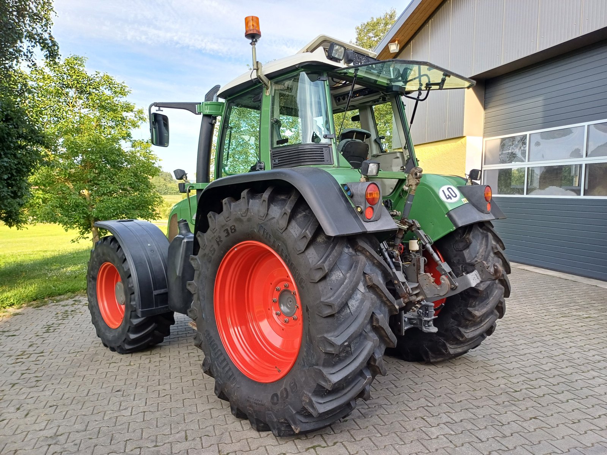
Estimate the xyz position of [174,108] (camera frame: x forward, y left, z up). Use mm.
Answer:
(3703, 1193, 1102)

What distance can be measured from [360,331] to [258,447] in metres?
0.94

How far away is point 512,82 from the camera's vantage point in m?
8.29

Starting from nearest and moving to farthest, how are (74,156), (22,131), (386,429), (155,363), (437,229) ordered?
(386,429) → (437,229) → (155,363) → (22,131) → (74,156)

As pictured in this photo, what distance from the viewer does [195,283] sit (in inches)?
113

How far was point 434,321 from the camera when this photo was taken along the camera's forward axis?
11.1ft

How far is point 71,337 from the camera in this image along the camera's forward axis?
4.39 meters

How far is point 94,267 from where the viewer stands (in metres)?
4.16

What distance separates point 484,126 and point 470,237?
694 centimetres

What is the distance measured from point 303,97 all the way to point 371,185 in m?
0.99

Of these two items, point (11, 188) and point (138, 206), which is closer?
point (11, 188)

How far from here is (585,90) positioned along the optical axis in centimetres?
691

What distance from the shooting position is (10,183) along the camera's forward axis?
6.48 metres

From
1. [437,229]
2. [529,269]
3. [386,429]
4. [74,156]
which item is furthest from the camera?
[74,156]

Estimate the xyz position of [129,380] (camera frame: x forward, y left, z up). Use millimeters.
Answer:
(3258, 1418, -1248)

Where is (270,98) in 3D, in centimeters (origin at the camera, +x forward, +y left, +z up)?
(304, 25, 98)

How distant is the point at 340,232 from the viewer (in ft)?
6.73

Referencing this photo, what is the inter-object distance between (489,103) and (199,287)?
8.31 m

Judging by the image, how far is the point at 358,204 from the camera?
7.27 feet

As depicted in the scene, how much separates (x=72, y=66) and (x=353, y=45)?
37.9ft

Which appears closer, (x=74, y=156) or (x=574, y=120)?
(x=574, y=120)

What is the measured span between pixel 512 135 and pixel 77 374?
862cm

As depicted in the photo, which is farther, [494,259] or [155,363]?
[155,363]
